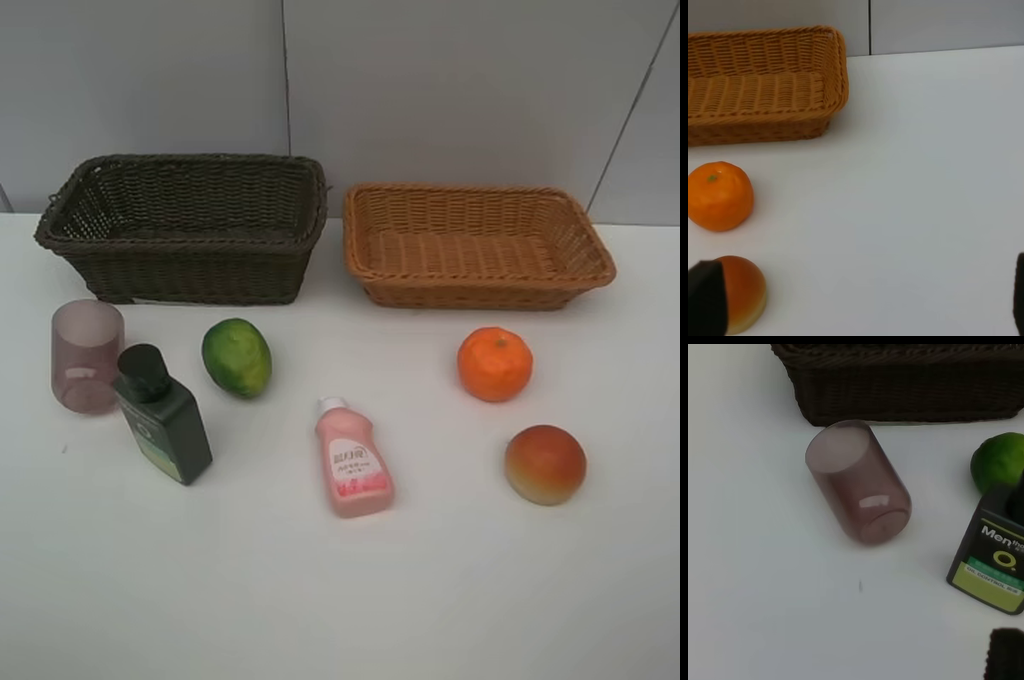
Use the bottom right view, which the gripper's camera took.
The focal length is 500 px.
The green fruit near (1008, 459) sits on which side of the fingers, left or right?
Right.
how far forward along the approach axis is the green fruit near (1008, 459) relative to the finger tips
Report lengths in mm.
325 mm.
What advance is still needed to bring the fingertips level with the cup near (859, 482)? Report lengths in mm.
288 mm.
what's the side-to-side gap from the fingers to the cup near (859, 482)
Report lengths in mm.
Right 34 mm.
